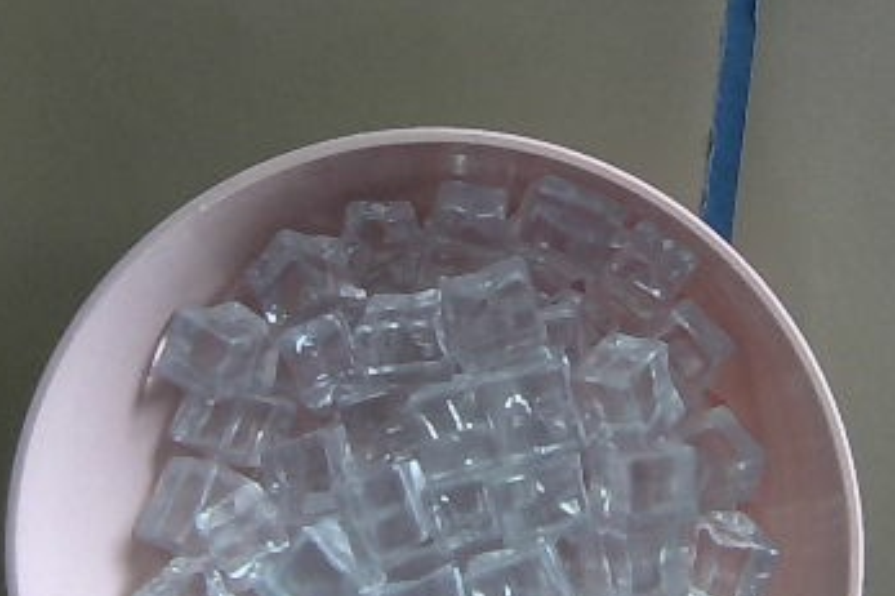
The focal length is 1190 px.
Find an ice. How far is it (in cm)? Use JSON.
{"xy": [215, 349], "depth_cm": 32.2}
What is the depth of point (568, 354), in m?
0.323
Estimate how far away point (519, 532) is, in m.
0.322
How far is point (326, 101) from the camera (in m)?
0.377
